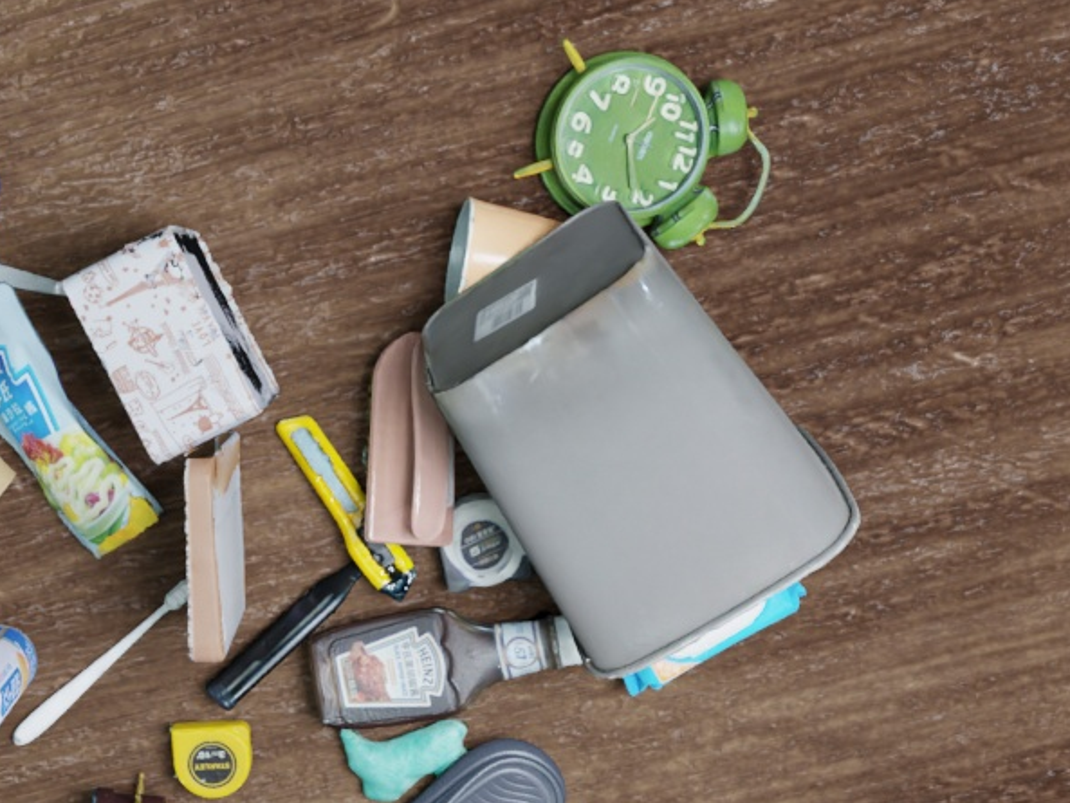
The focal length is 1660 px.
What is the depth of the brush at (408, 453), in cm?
112.5
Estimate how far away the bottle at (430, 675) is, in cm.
117.2
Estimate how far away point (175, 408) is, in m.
1.03
